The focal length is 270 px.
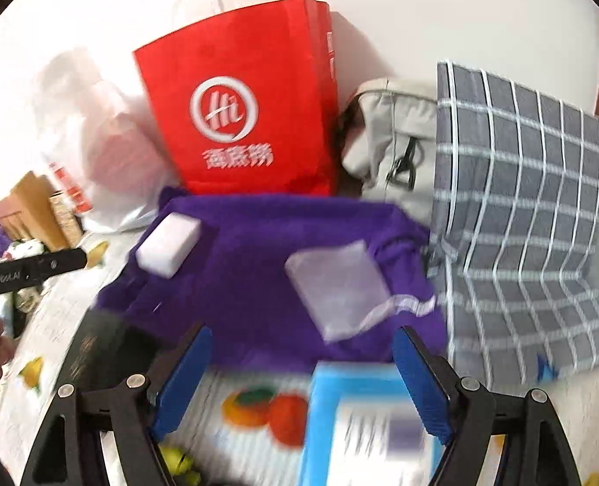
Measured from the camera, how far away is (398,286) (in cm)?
23.8

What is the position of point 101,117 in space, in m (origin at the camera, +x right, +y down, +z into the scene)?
(-0.280, -0.183, 0.272)

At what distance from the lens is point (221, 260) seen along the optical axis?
1.061 feet

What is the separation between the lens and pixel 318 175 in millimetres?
325

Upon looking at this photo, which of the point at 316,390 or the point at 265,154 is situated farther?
the point at 265,154

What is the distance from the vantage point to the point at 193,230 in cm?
33.0

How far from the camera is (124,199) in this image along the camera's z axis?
1.126 feet

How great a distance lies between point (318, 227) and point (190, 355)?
0.27 metres

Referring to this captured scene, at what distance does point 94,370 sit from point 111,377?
0.75 inches

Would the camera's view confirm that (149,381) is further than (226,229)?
No

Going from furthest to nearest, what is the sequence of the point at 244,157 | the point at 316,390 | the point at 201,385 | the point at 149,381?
the point at 244,157
the point at 201,385
the point at 316,390
the point at 149,381

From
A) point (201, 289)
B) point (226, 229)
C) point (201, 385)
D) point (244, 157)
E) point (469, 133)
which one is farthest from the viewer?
point (226, 229)

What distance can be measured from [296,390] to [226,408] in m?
0.07

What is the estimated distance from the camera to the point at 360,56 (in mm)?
299

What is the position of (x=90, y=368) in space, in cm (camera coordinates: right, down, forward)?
(-19.6, 11.4, 17.1)

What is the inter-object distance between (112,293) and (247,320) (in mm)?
178

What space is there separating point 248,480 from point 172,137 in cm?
40.6

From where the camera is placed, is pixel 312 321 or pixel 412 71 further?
pixel 412 71

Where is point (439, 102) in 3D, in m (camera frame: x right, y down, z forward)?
(0.128, -0.132, 0.198)

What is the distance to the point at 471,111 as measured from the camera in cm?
18.3

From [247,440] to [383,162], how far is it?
324 mm

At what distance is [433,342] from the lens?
18.8 centimetres

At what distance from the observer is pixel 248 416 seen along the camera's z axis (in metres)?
0.20
